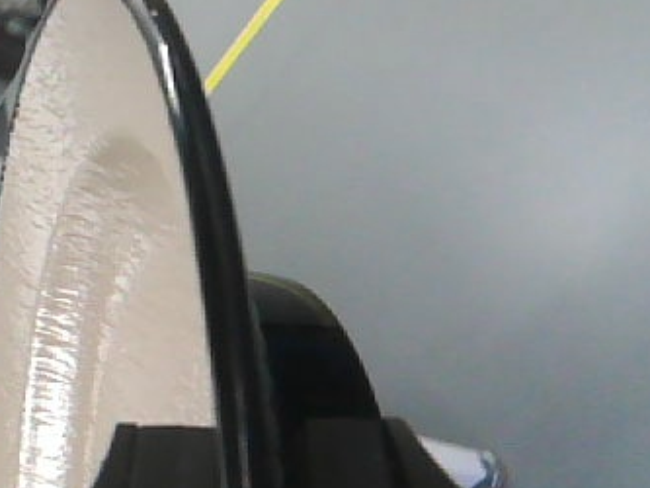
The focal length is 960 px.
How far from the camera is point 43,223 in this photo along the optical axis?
0.843ft

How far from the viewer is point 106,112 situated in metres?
0.214

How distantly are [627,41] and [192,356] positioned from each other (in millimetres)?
1414

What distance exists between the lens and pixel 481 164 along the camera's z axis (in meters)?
1.630

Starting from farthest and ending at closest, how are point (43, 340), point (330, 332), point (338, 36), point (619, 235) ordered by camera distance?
1. point (338, 36)
2. point (619, 235)
3. point (43, 340)
4. point (330, 332)

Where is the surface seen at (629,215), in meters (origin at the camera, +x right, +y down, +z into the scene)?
(0.417, -0.039, 1.373)

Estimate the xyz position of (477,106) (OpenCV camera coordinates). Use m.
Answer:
(0.258, -0.235, 1.675)

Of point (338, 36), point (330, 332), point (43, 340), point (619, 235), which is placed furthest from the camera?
point (338, 36)

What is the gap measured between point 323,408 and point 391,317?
156.6 centimetres

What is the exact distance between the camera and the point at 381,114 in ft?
6.190

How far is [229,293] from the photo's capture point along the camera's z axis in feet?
0.357

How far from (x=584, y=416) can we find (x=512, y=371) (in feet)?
0.473

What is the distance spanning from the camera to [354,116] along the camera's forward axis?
1.960m

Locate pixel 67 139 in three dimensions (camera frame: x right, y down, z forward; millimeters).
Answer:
(-64, -26, 237)

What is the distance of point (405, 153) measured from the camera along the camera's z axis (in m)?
1.794

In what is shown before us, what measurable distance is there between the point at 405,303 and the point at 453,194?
204mm

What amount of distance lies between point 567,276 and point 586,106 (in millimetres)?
274

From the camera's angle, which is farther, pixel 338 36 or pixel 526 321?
pixel 338 36

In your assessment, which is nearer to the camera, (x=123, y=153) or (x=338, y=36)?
(x=123, y=153)

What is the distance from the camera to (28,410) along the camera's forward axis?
0.264m

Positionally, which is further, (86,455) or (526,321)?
(526,321)

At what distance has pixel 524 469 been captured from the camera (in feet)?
4.574

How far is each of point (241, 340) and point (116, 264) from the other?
0.143m
